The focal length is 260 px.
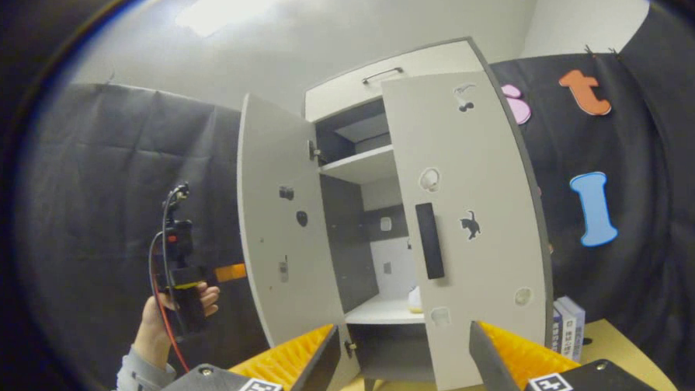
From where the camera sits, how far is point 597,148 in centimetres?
60.6

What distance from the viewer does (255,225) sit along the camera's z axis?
476mm

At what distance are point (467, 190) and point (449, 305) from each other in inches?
11.42

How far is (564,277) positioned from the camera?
2.180ft

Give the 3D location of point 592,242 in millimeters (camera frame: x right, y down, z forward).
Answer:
(946, 179, 605)

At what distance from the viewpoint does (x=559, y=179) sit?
0.720 metres

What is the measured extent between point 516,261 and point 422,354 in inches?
17.33

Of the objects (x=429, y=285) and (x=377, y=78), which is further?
(x=377, y=78)

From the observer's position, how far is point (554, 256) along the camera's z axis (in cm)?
70.4

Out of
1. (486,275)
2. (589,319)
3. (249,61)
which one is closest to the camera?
(486,275)

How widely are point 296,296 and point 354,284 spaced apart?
28.2cm

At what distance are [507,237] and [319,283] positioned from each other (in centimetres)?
45.8

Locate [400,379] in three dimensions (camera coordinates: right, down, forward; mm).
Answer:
(104, 524, 456)

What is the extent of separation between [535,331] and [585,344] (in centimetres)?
50.8

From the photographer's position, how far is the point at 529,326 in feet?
1.159

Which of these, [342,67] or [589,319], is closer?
[589,319]

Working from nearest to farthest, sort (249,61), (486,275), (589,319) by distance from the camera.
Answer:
(486,275) → (589,319) → (249,61)

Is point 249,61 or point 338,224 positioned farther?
point 249,61

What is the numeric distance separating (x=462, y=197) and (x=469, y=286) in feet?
0.716

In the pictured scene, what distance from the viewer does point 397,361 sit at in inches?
21.86

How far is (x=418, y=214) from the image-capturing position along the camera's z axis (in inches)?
19.58

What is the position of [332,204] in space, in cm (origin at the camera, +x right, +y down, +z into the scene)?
(-4.6, 2.9, 77.2)

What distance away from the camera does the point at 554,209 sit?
2.388 feet
